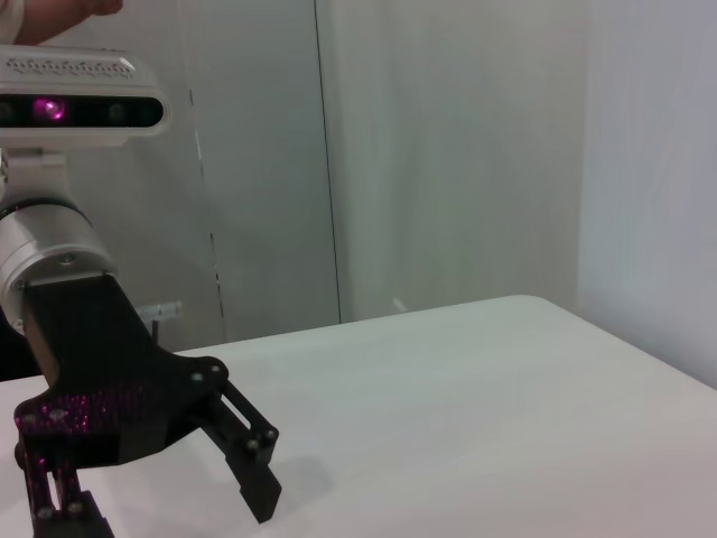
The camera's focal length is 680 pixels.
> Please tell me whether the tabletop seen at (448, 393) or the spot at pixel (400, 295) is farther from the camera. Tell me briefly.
Probably the spot at pixel (400, 295).
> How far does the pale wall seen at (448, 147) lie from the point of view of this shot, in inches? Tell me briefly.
It's roughly 47.5 inches from the lens.
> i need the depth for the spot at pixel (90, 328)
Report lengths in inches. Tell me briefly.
Roughly 12.3 inches from the viewpoint.
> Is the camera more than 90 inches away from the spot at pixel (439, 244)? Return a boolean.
False
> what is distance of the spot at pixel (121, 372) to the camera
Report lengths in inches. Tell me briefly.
That's 11.7 inches.
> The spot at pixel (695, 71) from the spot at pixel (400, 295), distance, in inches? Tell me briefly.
Somewhere around 40.1 inches.
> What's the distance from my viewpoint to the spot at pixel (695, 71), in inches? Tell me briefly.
Looks like 22.1 inches.
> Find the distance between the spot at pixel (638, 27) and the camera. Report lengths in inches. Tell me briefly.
24.2 inches or so.
